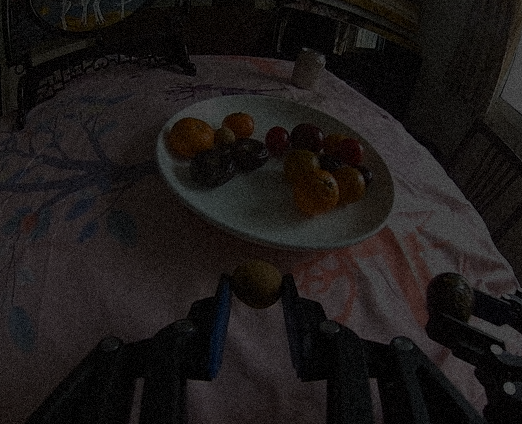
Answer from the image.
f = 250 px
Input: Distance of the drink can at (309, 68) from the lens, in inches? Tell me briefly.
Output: 18.0 in.
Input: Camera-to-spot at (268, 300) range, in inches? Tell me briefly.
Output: The camera is 4.5 in from the spot at (268, 300).
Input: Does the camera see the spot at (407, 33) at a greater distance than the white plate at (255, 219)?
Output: Yes.
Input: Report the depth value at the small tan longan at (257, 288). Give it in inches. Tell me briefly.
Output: About 4.4 in from the camera.
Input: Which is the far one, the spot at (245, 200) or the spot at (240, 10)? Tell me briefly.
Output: The spot at (240, 10) sits farther back.
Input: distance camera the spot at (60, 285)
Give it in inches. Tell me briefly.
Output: That's 5.4 in.
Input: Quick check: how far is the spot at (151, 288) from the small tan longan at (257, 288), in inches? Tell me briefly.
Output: About 3.5 in, straight-line.
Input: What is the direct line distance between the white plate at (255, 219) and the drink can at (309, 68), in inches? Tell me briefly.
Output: Around 16.3 in, point to point.
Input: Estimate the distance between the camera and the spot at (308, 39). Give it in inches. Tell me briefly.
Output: It's about 38.4 in away.
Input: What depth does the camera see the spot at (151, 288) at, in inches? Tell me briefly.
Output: Around 6.2 in.
